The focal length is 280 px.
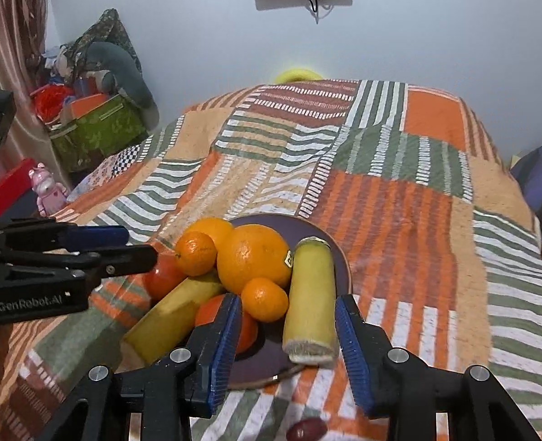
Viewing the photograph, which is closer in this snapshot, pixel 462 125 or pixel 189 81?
pixel 462 125

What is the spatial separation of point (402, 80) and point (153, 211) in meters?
1.124

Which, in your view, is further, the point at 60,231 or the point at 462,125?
the point at 462,125

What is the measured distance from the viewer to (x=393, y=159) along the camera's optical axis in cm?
36.0

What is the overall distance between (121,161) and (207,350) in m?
0.992

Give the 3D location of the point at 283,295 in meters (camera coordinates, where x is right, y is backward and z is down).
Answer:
(0.009, -0.195, 0.053)

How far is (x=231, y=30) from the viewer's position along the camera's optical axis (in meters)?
1.091

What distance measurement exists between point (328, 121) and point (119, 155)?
2.686 feet

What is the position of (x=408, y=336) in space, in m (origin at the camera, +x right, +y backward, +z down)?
(0.109, -0.189, 0.092)

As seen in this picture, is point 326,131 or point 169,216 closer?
point 169,216

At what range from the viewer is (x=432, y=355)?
169 mm

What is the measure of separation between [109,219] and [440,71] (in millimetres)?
1268

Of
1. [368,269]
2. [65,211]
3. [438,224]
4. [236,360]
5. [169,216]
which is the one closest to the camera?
[236,360]

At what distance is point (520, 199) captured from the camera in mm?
302

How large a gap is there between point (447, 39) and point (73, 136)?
1841 millimetres

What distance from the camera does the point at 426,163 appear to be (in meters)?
0.341

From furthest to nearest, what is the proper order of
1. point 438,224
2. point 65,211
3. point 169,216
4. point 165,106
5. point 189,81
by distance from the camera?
point 165,106, point 189,81, point 65,211, point 169,216, point 438,224

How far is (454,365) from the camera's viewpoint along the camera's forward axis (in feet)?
0.510

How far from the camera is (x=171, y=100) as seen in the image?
1.447 metres

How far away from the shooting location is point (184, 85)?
1.357 meters

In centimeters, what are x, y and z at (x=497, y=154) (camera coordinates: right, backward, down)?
(40.8, -37.6, -12.9)

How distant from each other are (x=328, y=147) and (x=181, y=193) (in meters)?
0.236

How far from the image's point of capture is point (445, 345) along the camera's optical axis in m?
0.173
